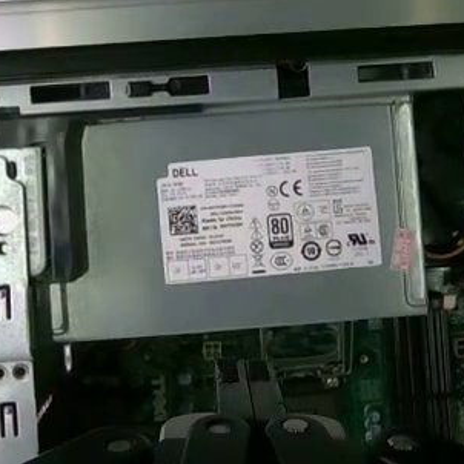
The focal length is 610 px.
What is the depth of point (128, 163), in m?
0.21
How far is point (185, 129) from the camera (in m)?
0.22
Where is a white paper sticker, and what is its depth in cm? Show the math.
Pixel: (297, 212)
Opposite edges: (160, 225), (375, 205)
Apparent size = √((375 − 160)² + (225 − 205)²) = 216 px
True size ≈ 7.7 cm
Depth = focal length × true size / apparent size = 610 × 7.7 / 216 = 21.7 cm
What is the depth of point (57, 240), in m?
0.20
